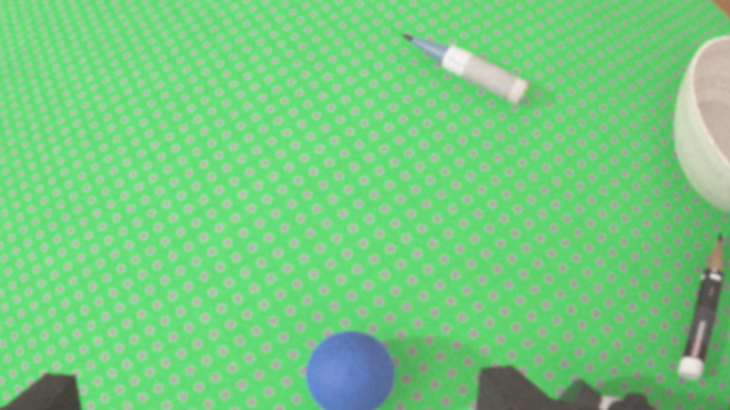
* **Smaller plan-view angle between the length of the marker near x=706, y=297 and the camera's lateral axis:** 65°
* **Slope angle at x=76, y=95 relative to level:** 0°
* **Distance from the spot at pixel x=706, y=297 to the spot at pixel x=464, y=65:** 0.203 m
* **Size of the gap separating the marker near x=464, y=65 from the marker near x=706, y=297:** 0.152 m
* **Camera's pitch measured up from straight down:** 23°
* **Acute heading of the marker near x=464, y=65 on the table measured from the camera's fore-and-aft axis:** 54°
